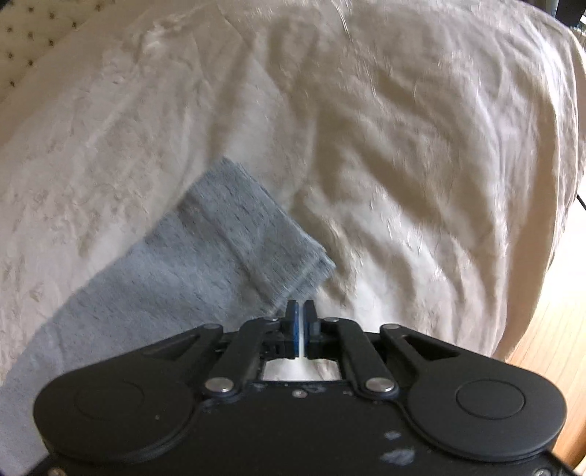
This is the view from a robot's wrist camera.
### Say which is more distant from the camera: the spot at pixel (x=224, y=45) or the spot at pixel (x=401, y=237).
spot at pixel (x=224, y=45)

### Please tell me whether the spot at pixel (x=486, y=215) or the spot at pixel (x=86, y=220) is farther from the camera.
spot at pixel (x=86, y=220)

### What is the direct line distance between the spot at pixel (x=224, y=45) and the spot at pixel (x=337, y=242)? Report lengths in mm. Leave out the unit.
264

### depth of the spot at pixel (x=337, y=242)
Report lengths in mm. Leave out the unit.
213

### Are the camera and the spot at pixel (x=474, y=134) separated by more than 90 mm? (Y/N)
Y

